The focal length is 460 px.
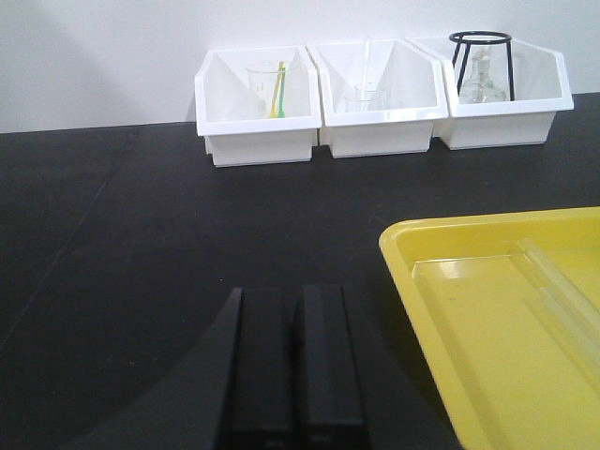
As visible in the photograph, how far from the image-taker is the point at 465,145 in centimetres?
62.7

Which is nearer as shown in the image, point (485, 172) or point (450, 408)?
point (450, 408)

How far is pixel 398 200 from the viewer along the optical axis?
0.515 metres

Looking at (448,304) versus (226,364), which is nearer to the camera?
(226,364)

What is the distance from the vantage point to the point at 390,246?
0.383 m

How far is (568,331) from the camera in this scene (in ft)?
1.089

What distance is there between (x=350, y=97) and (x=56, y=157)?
0.466 m

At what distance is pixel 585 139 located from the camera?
2.101 ft

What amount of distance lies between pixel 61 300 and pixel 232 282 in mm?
144

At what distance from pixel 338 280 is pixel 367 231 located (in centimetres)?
8.5

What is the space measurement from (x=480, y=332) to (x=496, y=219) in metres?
0.113

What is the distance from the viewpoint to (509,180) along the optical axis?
54.3 centimetres

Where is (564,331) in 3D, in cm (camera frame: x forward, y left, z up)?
(33.2, -19.5, -9.0)

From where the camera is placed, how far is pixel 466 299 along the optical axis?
1.202 ft

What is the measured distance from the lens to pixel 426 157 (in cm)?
61.0

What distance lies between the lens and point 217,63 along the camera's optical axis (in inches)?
27.90

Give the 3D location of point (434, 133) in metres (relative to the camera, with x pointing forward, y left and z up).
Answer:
(0.655, -0.203, 0.101)

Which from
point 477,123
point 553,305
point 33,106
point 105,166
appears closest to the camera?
point 553,305

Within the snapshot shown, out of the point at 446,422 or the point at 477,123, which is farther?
the point at 477,123

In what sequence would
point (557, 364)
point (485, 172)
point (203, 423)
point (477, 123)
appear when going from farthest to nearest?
point (477, 123) → point (485, 172) → point (557, 364) → point (203, 423)

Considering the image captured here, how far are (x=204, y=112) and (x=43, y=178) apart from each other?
23.9cm

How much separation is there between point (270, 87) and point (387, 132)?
0.189 meters

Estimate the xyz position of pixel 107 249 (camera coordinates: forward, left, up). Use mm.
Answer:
(457, 181, -44)
